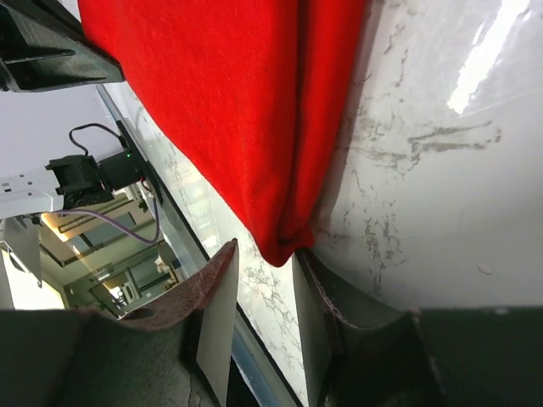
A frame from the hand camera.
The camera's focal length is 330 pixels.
What is the true 3D distance from the point at column 251, row 212 to the point at column 314, row 350?

1.9 inches

Compute the depth difference, the point at column 145, row 253 minus the point at column 110, row 42.

196.2 inches

How far is the point at column 110, row 42 away from the point at column 159, row 309?

8.2 inches

Please compute the straight-line distance between the point at column 222, row 350 and the point at column 145, row 253.

216.7 inches

What's the difference between how far the point at column 251, row 212 is and how far the point at column 314, row 350 is from the camera?

0.9 inches

